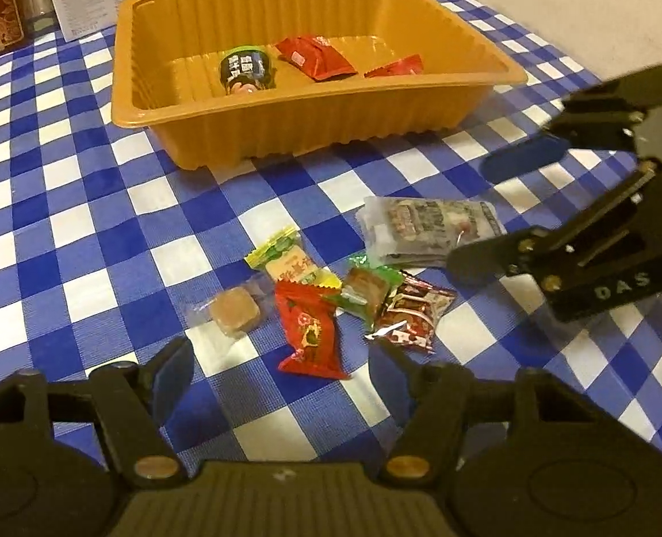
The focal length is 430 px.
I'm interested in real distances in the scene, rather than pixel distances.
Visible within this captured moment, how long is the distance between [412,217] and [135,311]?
6.04 inches

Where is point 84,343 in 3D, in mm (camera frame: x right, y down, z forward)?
(-122, 40, 187)

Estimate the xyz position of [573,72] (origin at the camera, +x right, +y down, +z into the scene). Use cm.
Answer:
(29.7, -22.4, 41.3)

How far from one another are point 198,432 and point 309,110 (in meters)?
0.183

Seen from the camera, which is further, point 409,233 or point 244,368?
point 409,233

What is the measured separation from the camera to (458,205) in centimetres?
23.8

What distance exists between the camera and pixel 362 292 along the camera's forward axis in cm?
20.3

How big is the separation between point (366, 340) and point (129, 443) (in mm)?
150

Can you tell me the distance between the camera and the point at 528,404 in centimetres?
7.9

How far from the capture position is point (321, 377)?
196mm

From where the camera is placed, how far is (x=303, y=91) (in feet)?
0.699

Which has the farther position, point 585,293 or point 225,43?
point 225,43

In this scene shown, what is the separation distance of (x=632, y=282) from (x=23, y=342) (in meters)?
0.270

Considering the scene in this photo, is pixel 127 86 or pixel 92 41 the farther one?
pixel 92 41

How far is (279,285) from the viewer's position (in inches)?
7.93

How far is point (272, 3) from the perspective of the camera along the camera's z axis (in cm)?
33.4

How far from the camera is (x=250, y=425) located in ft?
0.587

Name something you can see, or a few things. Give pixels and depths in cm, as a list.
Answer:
- blue-and-white checked tablecloth [6, 199]: 22.9 cm
- red candy wrapper [308, 333]: 19.0 cm
- orange tray [443, 107]: 27.8 cm
- dark green-edged packet [243, 72]: 29.9 cm
